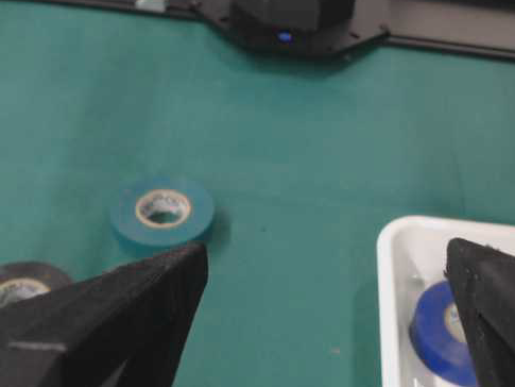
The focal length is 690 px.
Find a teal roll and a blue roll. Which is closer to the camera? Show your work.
Teal roll: pixel (162, 208), depth ≈ 48.5 cm
Blue roll: pixel (435, 335), depth ≈ 41.9 cm
Compare the depths: 41.9 < 48.5
Closer to the camera: blue roll
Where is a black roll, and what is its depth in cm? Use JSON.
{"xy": [21, 283], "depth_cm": 41.7}
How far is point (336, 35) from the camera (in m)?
0.653
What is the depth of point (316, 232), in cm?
50.0
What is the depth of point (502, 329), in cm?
11.7
